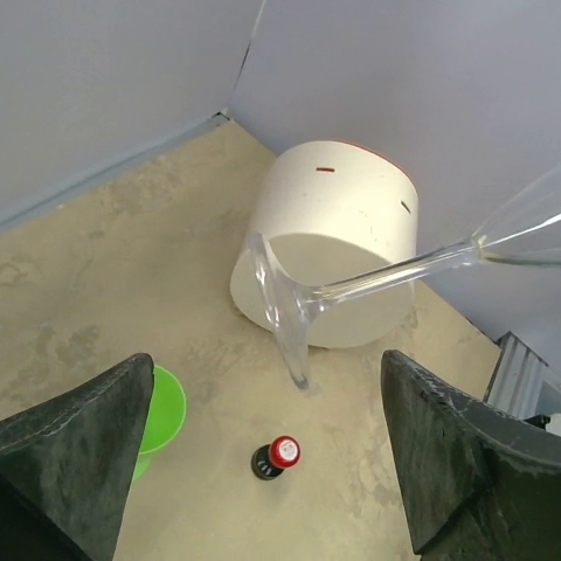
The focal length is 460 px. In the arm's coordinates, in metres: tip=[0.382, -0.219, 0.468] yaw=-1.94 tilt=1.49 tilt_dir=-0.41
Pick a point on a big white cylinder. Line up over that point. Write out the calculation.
Big white cylinder: pixel (336, 213)
Where the gripper would land: (128, 545)
Error right in the image ≈ 0.141 m
Error up in the image ≈ 0.302 m
Image right, in the arm's axes = (cos(yaw), sin(yaw)) = (cos(-1.94), sin(-1.94)) = (-0.361, -0.933)
Image up, in the arm's axes = (-sin(yaw), cos(yaw)) = (0.933, -0.361)
Move = error right × image right + error up × image up = 0.141 × (-0.361, -0.933) + 0.302 × (0.933, -0.361) = (0.231, -0.241) m
Target = tip + move = (0.382, -0.219) + (0.231, -0.241) = (0.613, -0.460) m
Distance to move = √(0.231² + (-0.241)²) = 0.334 m
Already lined up (within 0.02 m)? 0.334 ≥ 0.02, so no
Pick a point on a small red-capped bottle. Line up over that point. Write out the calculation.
Small red-capped bottle: pixel (274, 458)
Where the gripper would land: (128, 545)
Error right in the image ≈ 0.139 m
Error up in the image ≈ 0.085 m
Image right, in the arm's axes = (cos(yaw), sin(yaw)) = (cos(-1.94), sin(-1.94)) = (-0.361, -0.933)
Image up, in the arm's axes = (-sin(yaw), cos(yaw)) = (0.933, -0.361)
Move = error right × image right + error up × image up = 0.139 × (-0.361, -0.933) + 0.085 × (0.933, -0.361) = (0.029, -0.160) m
Target = tip + move = (0.382, -0.219) + (0.029, -0.160) = (0.411, -0.379) m
Distance to move = √(0.029² + (-0.160)²) = 0.163 m
Already lined up (within 0.02 m)? 0.163 ≥ 0.02, so no
